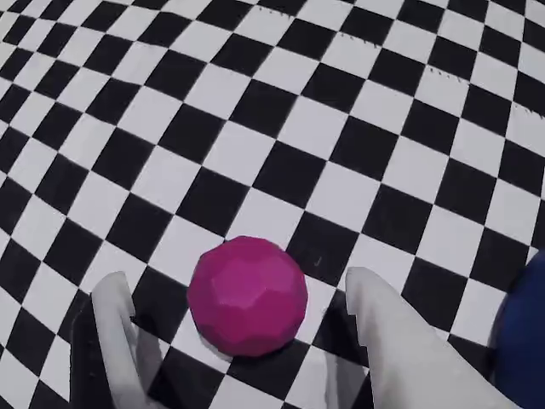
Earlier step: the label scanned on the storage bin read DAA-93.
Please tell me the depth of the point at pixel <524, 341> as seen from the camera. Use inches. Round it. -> 5
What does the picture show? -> A faceted pink object sits between two pale gripper fingers on a black and white checkered surface, with part of a dark blue object at the right edge.
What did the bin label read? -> DAA-93
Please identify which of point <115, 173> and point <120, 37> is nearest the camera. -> point <115, 173>
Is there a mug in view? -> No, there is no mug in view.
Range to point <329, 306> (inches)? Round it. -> 6
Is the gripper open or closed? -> Open
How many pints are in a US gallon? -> There are 8 pints in a US gallon.
